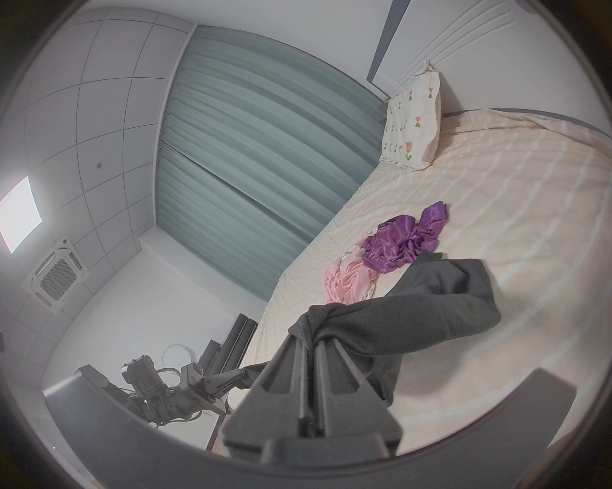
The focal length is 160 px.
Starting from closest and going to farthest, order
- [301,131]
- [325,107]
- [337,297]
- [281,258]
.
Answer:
1. [337,297]
2. [325,107]
3. [301,131]
4. [281,258]

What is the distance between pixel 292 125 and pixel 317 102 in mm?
310

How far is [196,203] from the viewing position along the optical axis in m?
2.072

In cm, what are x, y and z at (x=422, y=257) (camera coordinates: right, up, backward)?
(27.3, -2.9, -33.5)

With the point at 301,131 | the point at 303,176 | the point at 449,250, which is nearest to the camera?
the point at 449,250

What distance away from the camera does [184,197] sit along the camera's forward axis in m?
2.063

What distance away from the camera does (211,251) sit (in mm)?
2575

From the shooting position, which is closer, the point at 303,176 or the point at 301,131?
the point at 301,131

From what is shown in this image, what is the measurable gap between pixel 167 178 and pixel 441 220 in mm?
3042

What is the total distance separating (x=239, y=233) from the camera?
2.214 m

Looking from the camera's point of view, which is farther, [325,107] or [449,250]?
[325,107]

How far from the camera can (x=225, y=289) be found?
275.2cm

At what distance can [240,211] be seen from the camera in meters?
1.996

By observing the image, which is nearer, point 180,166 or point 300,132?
point 300,132

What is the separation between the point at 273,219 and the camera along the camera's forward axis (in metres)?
1.952

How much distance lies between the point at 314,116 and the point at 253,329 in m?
3.085

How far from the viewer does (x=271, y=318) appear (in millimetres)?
1230

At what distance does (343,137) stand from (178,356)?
3.648 meters

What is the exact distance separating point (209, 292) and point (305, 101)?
3026mm

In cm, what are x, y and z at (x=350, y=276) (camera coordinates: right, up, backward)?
(13.5, -9.5, -48.1)

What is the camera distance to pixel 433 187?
430 mm

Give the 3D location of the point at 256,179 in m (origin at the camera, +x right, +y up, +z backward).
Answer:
(-0.536, 0.718, -1.702)

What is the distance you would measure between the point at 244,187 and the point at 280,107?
95.3 centimetres
